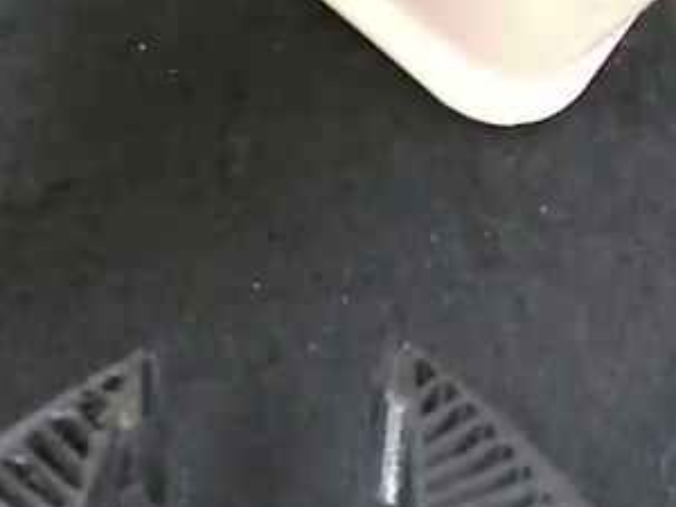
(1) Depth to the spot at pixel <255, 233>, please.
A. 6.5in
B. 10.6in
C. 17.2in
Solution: A
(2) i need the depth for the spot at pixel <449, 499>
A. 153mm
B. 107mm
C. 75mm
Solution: B
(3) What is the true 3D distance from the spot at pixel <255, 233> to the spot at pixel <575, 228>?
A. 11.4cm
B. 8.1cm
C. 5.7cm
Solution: C
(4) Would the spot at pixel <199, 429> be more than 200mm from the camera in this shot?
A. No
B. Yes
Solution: A
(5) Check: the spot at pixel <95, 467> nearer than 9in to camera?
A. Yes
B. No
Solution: A
